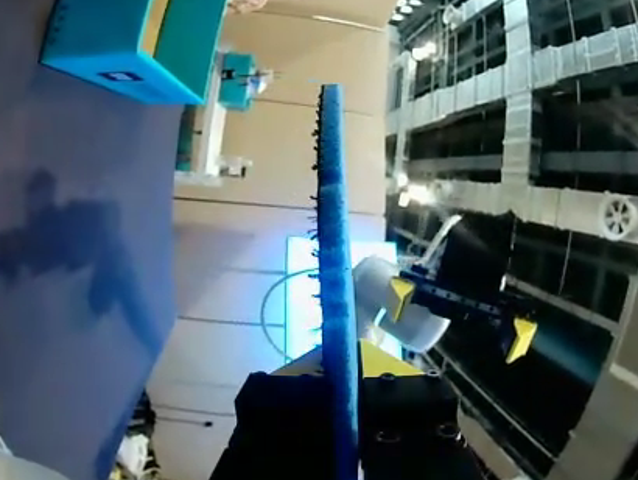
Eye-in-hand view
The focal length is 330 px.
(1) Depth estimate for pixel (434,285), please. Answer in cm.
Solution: 31.0 centimeters
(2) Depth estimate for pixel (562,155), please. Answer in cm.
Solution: 317.3 centimeters
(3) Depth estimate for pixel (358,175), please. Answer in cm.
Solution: 235.5 centimeters
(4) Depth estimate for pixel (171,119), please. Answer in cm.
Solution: 77.8 centimeters
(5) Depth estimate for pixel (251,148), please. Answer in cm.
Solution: 222.0 centimeters
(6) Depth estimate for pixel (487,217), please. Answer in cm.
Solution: 456.0 centimeters
